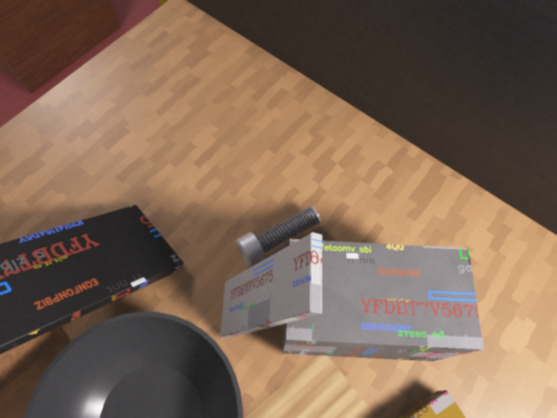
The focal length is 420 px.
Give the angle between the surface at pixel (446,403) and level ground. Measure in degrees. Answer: about 0 degrees
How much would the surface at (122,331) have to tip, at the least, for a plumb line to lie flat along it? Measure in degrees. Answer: about 25 degrees
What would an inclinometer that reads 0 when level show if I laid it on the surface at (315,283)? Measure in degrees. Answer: about 25 degrees
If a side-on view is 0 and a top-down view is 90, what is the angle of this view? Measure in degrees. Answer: about 66 degrees
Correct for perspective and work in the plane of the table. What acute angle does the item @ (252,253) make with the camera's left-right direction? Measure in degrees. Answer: about 31 degrees
